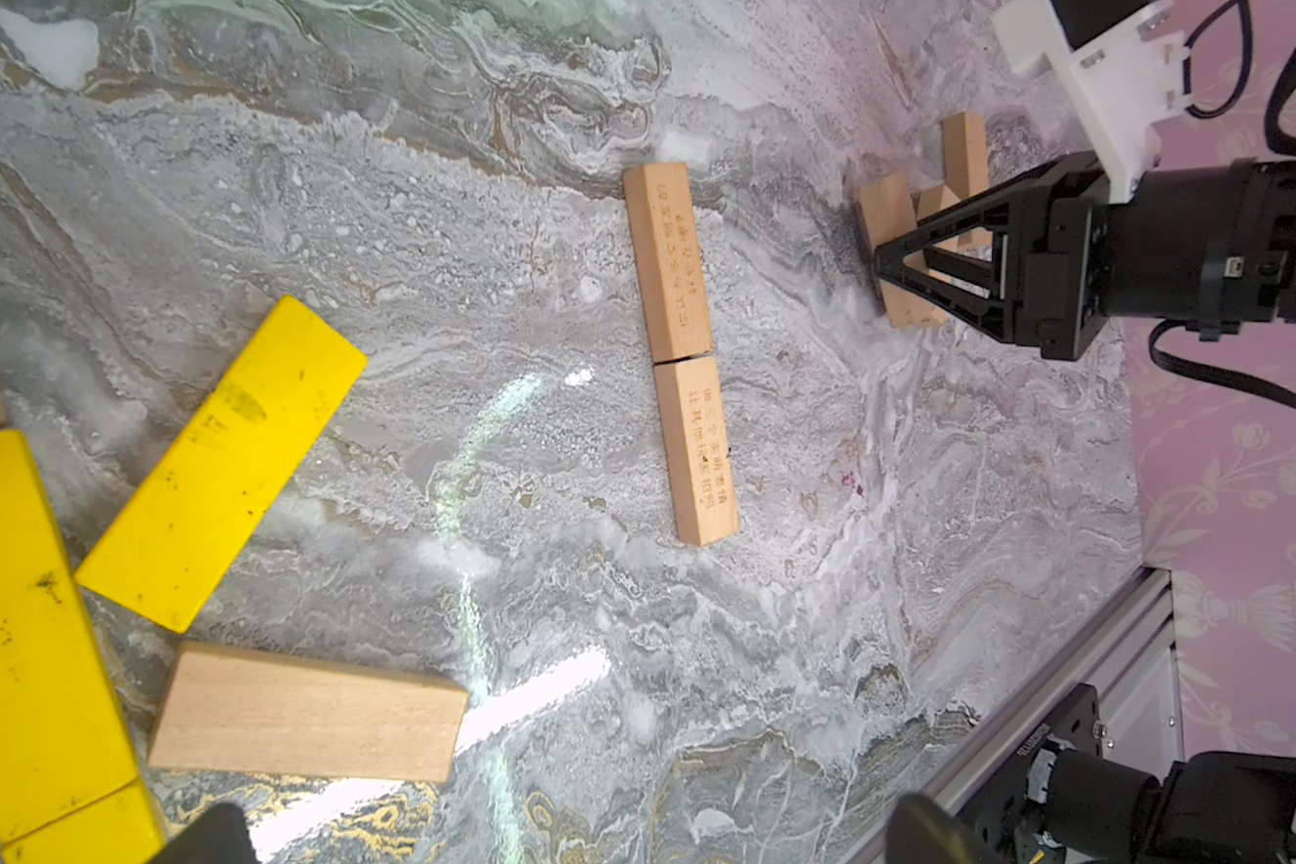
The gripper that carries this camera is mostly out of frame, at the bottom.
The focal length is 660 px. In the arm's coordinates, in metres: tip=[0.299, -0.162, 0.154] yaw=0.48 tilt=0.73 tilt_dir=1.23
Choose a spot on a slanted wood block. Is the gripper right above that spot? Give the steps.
Slanted wood block: at (306, 711)
Where the gripper would land: (331, 625)
Gap right in the picture ≈ -0.011 m
Gap up in the picture ≈ -0.019 m
Picture right, in the arm's axes = (cos(yaw), sin(yaw)) = (cos(0.48), sin(0.48)) = (0.887, 0.462)
Picture up, in the arm's axes = (-sin(yaw), cos(yaw)) = (-0.462, 0.887)
Move = gap right · picture right + gap up · picture up = -0.011 · (0.887, 0.462) + (-0.019) · (-0.462, 0.887) = (-0.001, -0.022) m
New position = tip + move = (0.299, -0.162) + (-0.001, -0.022) = (0.298, -0.184) m
Length of the move = √((-0.001)² + (-0.022)²) = 0.022 m
Lined up (within 0.02 m)? 0.022 ≥ 0.02, so no
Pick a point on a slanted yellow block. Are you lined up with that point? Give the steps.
Slanted yellow block: at (225, 461)
Where the gripper would land: (331, 625)
Gap right in the picture ≈ -0.032 m
Gap up in the picture ≈ 0.051 m
Picture right, in the arm's axes = (cos(yaw), sin(yaw)) = (cos(0.48), sin(0.48)) = (0.887, 0.462)
Picture up, in the arm's axes = (-sin(yaw), cos(yaw)) = (-0.462, 0.887)
Move = gap right · picture right + gap up · picture up = -0.032 · (0.887, 0.462) + 0.051 · (-0.462, 0.887) = (-0.052, 0.030) m
New position = tip + move = (0.299, -0.162) + (-0.052, 0.030) = (0.247, -0.132) m
Length of the move = √((-0.052)² + 0.030²) = 0.060 m
Lined up (within 0.02 m)? 0.060 ≥ 0.02, so no
